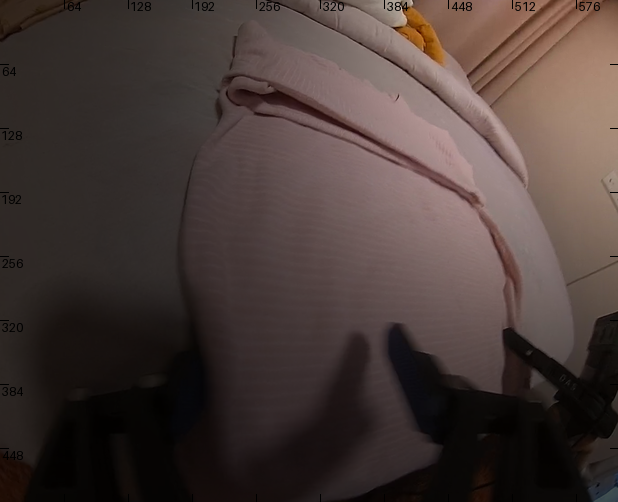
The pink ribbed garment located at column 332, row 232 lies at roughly 16 centimetres from the camera.
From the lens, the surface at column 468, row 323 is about 19 centimetres away.
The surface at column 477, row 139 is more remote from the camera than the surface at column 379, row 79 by 24 centimetres.
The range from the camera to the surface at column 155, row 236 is 11 centimetres.
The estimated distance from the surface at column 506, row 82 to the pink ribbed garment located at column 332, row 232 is 186 centimetres.
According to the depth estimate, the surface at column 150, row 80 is 15 centimetres from the camera.
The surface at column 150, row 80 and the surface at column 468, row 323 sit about 31 centimetres from each other.
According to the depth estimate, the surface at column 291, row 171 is 16 centimetres from the camera.
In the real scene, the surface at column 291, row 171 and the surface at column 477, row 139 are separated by 74 centimetres, point to point.
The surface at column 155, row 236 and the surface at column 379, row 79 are 45 centimetres apart.
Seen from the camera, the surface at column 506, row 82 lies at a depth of 112 centimetres.
